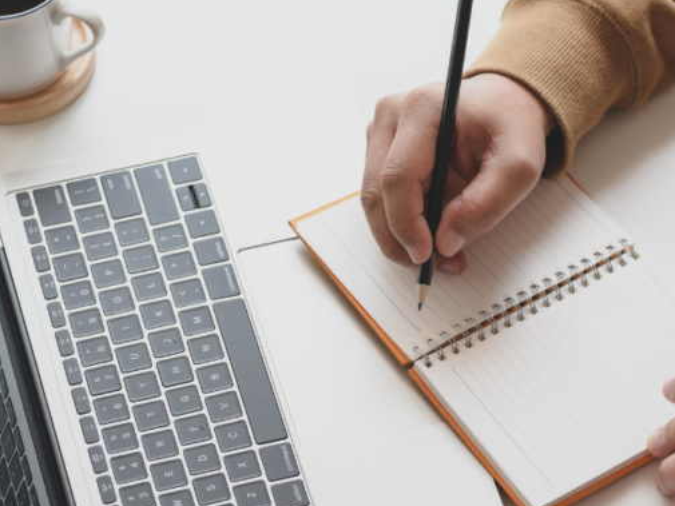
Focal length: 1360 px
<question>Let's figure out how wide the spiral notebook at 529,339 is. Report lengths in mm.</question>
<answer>168mm</answer>
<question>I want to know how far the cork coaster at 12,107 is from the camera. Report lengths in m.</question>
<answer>0.899m</answer>
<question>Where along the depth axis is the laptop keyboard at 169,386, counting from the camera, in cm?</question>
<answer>81.7cm</answer>
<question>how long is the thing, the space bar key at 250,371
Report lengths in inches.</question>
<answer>3.5in</answer>
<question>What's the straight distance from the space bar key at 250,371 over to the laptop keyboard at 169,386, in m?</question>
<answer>0.050m</answer>
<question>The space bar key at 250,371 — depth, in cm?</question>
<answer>82.5cm</answer>
